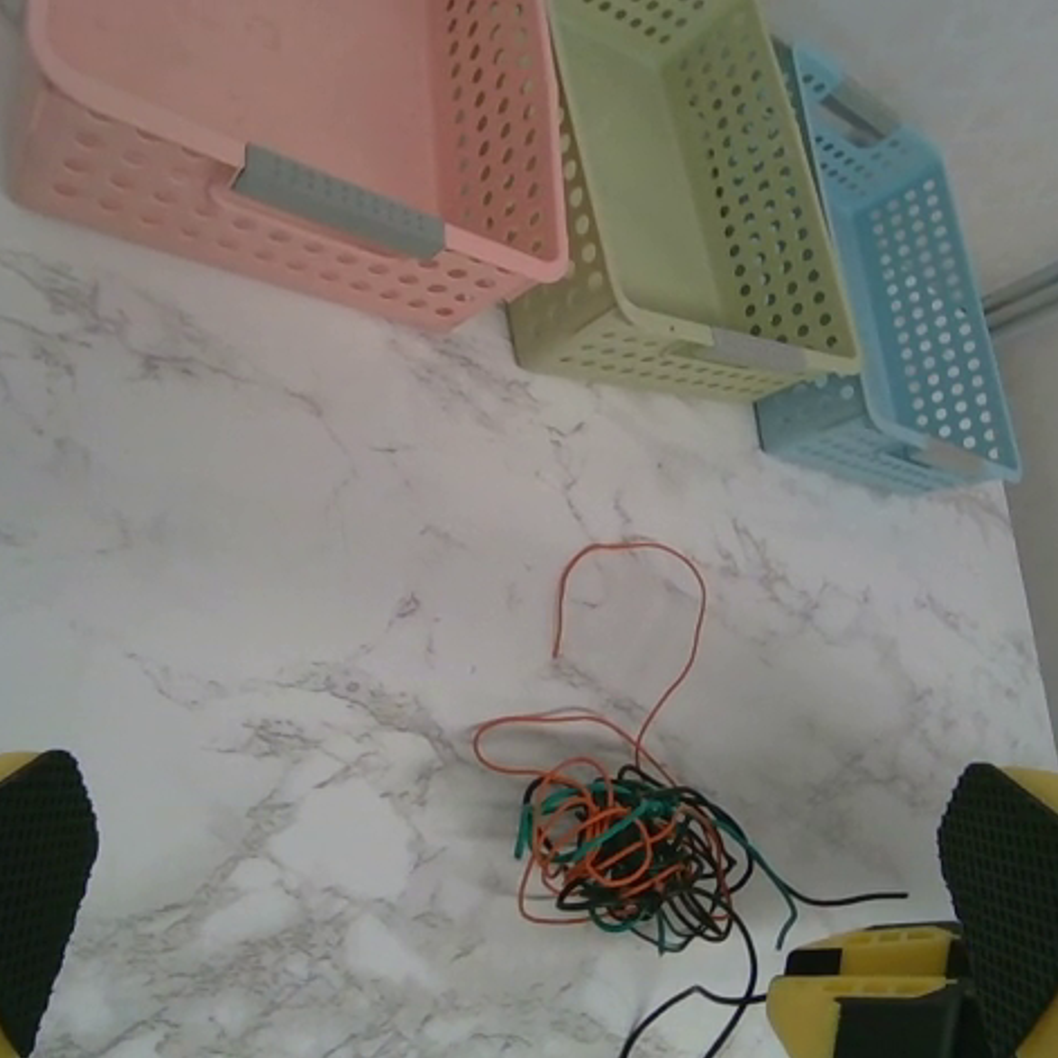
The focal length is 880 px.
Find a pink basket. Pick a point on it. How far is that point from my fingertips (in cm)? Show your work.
Where the fingertips would meet: at (520, 809), depth ≈ 9.5 cm
Pink basket: at (342, 149), depth ≈ 41.9 cm
Ahead = object depth - fingertip depth = 41.9 - 9.5 = 32.4 cm
Right of the fingertips ≈ -8.2 cm
Down from the fingertips ≈ -21.5 cm
Straight-line distance = sqrt(ahead^2 + right^2 + down^2) = sqrt(32.4^2 + (-8.2)^2 + (-21.5)^2) = 39.7 cm
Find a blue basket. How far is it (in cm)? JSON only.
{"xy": [890, 221], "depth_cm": 73.6}
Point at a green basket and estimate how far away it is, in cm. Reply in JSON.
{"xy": [701, 288], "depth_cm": 58.1}
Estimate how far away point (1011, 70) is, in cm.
65.3
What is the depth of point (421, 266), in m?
0.363
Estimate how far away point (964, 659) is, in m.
0.675
